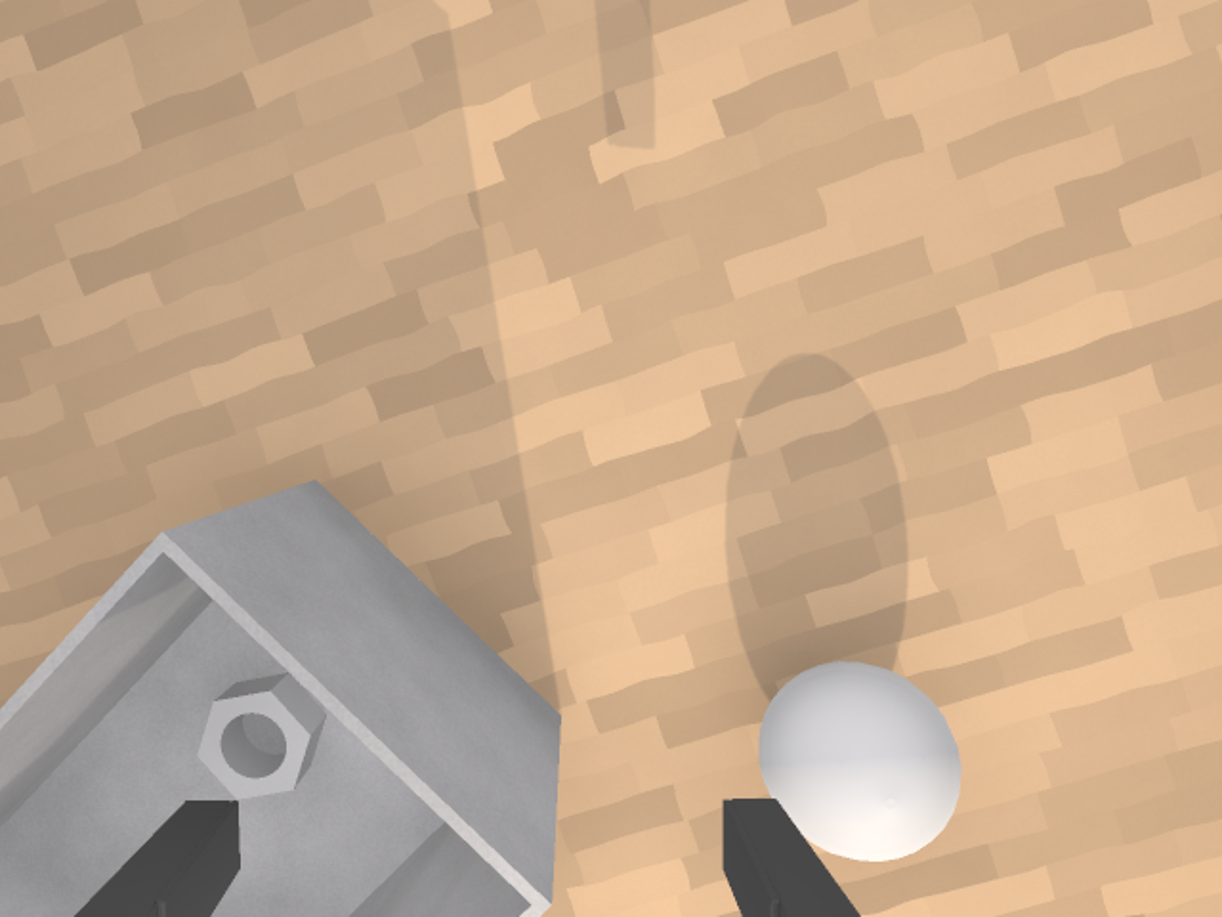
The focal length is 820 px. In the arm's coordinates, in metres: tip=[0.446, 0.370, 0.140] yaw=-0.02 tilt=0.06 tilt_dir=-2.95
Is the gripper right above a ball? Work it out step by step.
Ball: at (860, 761)
Going straight down, the gripper lands at: (510, 696)
Gap right in the image ≈ 0.075 m
Gap up in the image ≈ 0.001 m
Image right, in the arm's axes = (cos(yaw), sin(yaw)) = (cos(-0.02), sin(-0.02)) = (1.000, -0.020)
Image up, in the arm's axes = (-sin(yaw), cos(yaw)) = (0.020, 1.000)
Move = gap right × image right + gap up × image up = 0.075 × (1.000, -0.020) + 0.001 × (0.020, 1.000) = (0.075, -0.001) m
Goal = tip + move = (0.446, 0.370) + (0.075, -0.001) = (0.521, 0.369) m
Distance to move = √(0.075² + (-0.001)²) = 0.075 m
Lined up (within 0.02 m)? 0.075 ≥ 0.02, so no
